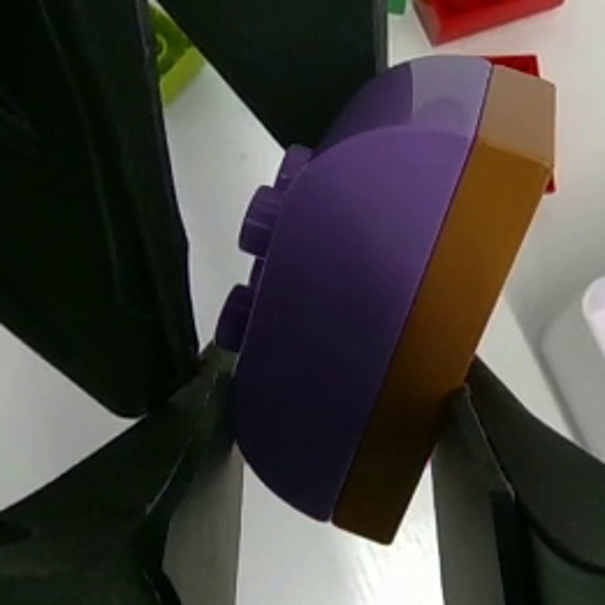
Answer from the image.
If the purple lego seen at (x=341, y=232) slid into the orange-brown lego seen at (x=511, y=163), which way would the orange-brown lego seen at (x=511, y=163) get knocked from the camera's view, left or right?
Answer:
right
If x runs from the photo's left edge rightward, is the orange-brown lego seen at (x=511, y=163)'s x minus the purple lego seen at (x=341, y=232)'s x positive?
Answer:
yes
